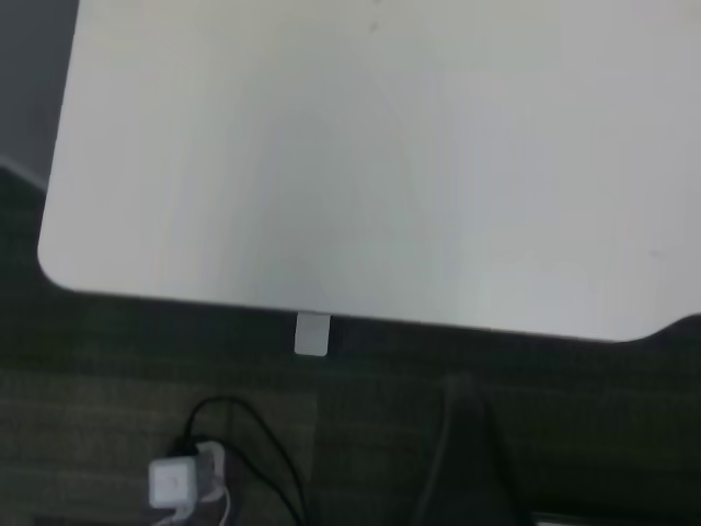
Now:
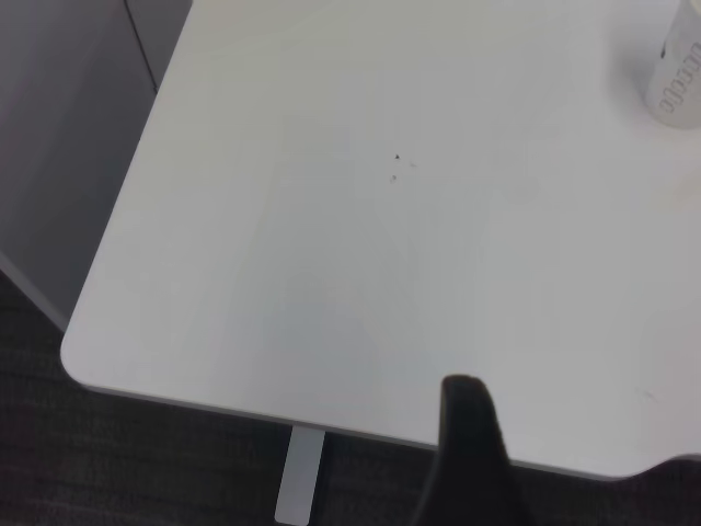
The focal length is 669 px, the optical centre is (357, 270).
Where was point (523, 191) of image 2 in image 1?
[526, 30]
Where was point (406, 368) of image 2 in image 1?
[404, 248]
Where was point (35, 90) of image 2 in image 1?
out of view
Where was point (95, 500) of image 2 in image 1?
[122, 349]
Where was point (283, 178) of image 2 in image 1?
[251, 37]
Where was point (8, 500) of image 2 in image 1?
[38, 356]
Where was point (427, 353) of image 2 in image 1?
[426, 230]
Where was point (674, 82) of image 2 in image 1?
out of view
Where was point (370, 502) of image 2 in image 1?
[384, 331]
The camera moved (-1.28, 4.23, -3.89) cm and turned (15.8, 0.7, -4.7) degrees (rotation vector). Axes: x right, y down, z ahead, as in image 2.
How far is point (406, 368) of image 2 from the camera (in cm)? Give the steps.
Match in image 1: (404, 248)
Lens distortion: small
Corrected for the turn = (404, 248) rotated by (-15.8, -0.7, 4.7) degrees = (391, 439)
Parallax in y = 439 - 368 = 71 px
Pixels from centre = 439 - 270 = 169 px
Depth = (focal length * move down - pixels from centre * move ahead) / parallax = (669 * 4.23 - 169 * (-3.89)) / 71 = (2829.87 - (-657.41)) / 71 = 3487.28 / 71 = 49.1 cm
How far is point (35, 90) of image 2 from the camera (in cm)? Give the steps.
Match in image 1: out of view, so can't triangulate
Depth ~ 84.0 cm
